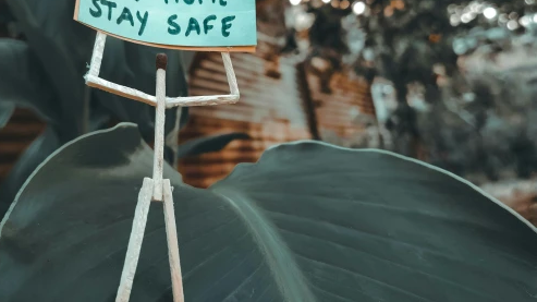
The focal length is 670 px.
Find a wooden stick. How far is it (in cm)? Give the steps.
Position in the image: (159, 124)
Opposite edges: (157, 201), (161, 53)
Span in pixels = sqrt((161 - 157)^2 + (201 - 53)^2) = 148 px
Physical span ≈ 4.5 cm
Depth = focal length * physical span / span in pixels = 670 * 4.5 / 148 = 20.4 cm
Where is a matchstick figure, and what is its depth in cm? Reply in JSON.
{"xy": [157, 179], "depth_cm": 19.0}
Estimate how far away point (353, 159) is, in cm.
24.0
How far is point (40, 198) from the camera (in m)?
0.196
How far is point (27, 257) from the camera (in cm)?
18.3
